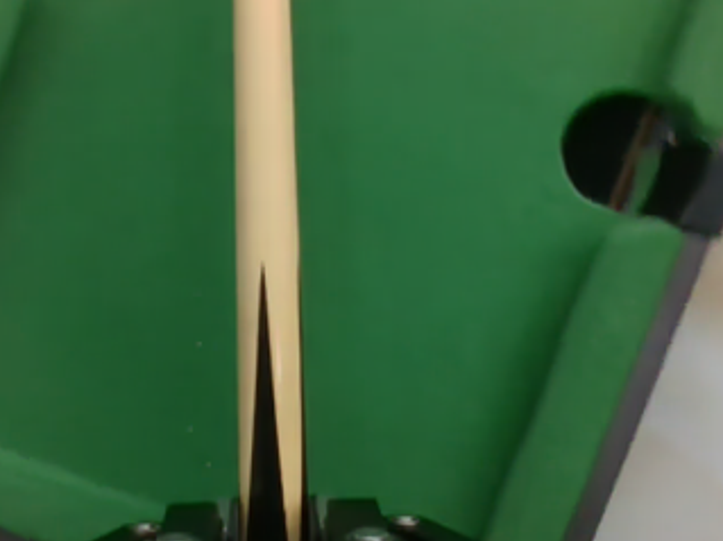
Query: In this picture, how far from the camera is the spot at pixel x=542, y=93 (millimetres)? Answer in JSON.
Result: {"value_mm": 305}
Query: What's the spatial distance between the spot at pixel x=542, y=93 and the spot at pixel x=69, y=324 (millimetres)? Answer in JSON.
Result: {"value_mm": 154}
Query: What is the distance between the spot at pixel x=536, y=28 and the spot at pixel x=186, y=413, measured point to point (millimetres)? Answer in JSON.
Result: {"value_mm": 152}
